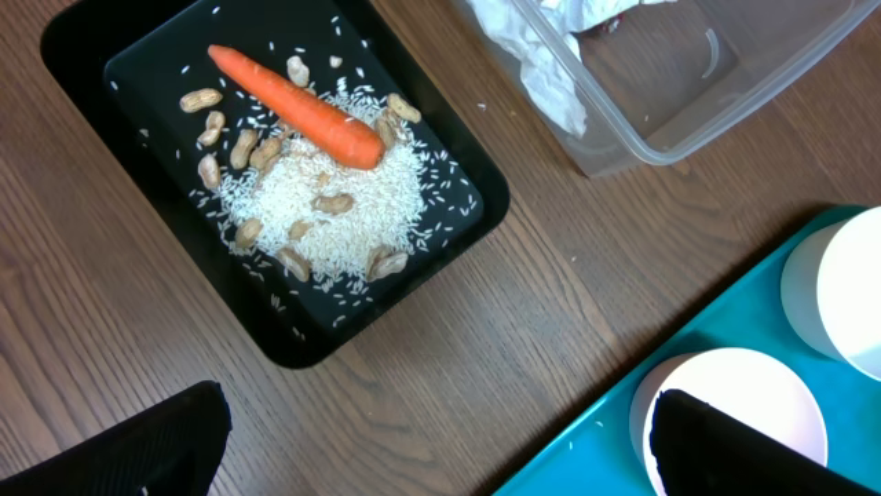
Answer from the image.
Jaw opening for the carrot at (340, 135)? (in centimetres) ~2.3 centimetres.
Longest visible extent of the carrot at (340, 135)? (in centimetres) ~12.7 centimetres.
What's the depth of the white napkin at (548, 90) in this frame? (in centimetres) ~31.9 centimetres.
What's the distance to the black tray at (80, 47) from the camera position? (in centimetres) ~29.5 centimetres.
